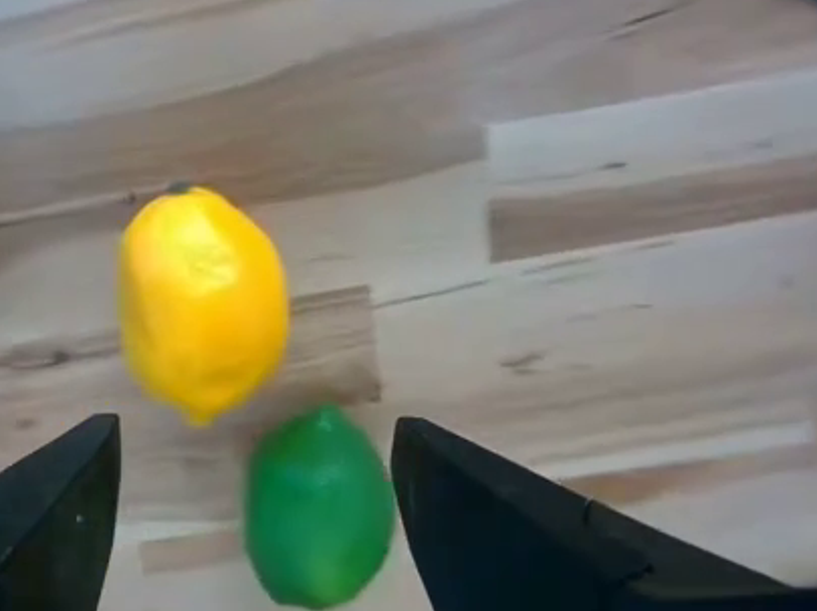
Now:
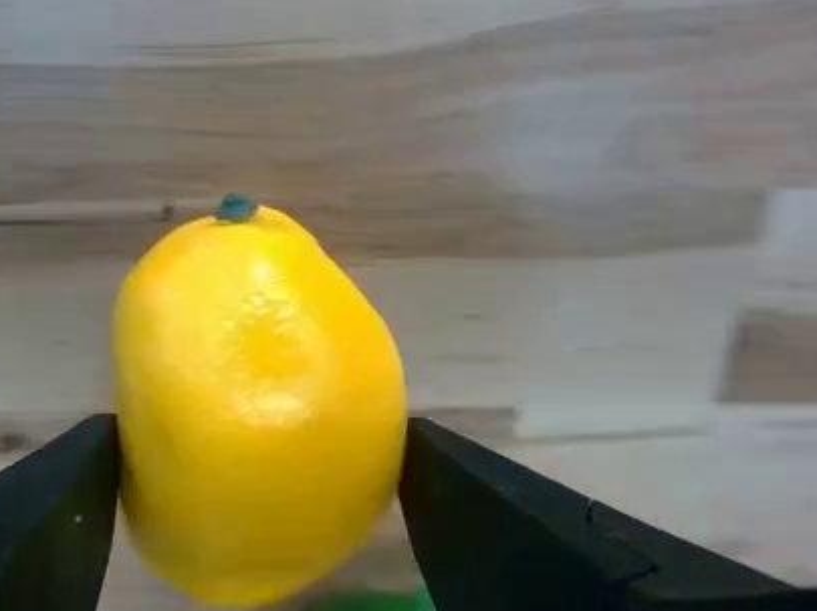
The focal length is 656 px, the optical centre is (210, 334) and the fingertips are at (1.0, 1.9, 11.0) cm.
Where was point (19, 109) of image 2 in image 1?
[37, 151]
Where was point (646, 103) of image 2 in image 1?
[401, 88]
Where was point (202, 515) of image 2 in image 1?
[180, 365]
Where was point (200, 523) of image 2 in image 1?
[180, 368]
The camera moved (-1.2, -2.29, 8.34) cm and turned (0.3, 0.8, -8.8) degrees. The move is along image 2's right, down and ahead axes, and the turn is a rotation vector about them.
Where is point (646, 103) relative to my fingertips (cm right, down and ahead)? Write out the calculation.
Same point in image 1: (401, 88)
Lens distortion: small
Corrected for the turn = (401, 88) rotated by (-0.3, -0.8, 8.8) degrees = (426, 124)
Disparity in x = 426 − 646 = -220 px
Pixels from centre = 426 − 210 = 216 px
Depth = (focal length × move right − pixels from centre × move ahead) / disparity = (656 × (-1.2) − 216 × 8.34) / (-220) = (-787.2 − 1801.44) / (-220) = -2588.64 / (-220) = 11.8 cm
Right of the camera ≈ 8.0 cm
Down from the camera ≈ -4.2 cm
From the fingertips = (right, down, depth) − fingertips = (8.0, -4.2, 11.8) − (1.0, 1.9, 11.0) = (7.0, -6.1, 0.8) cm
If I closed now, would that point be between the fingertips? no
